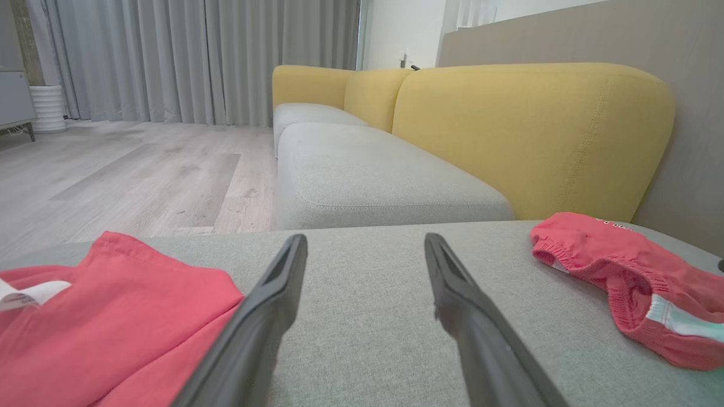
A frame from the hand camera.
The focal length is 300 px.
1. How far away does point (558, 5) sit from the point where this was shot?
Approximately 130.6 centimeters
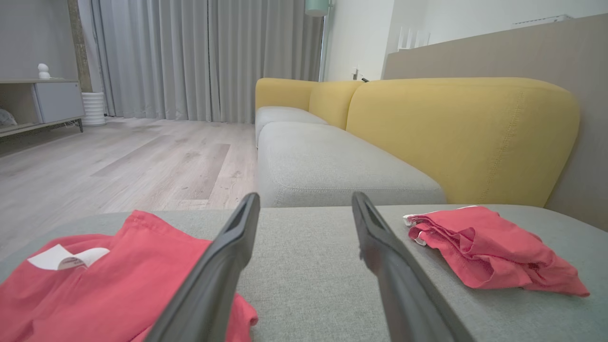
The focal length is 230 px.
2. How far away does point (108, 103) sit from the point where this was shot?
Approximately 298.2 centimeters
